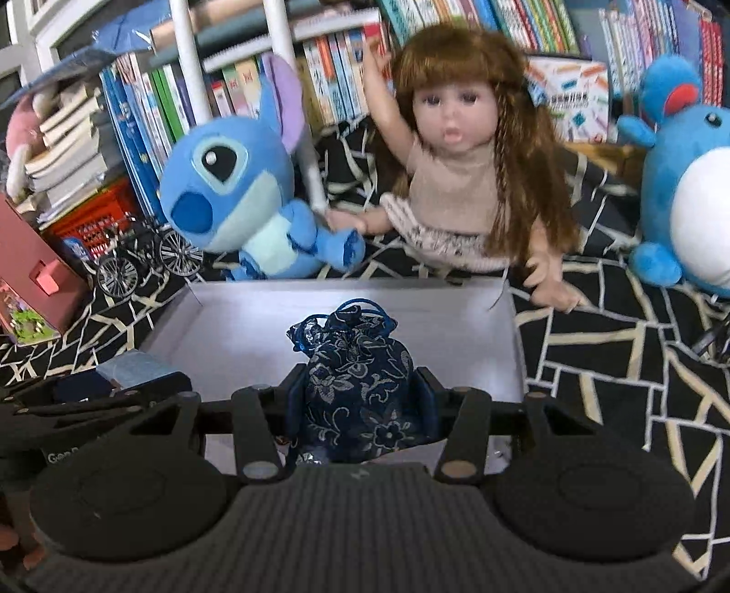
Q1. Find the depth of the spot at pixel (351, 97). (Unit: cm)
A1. 33.2 centimeters.

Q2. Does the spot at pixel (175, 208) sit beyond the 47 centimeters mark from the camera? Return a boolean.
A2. False

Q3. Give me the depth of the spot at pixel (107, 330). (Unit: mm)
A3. 341 millimeters.

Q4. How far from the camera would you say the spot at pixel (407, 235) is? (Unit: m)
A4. 0.316 meters.

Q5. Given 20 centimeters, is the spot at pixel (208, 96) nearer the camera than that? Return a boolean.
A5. False

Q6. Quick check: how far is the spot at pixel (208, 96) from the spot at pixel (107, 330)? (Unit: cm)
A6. 30.8 centimeters.

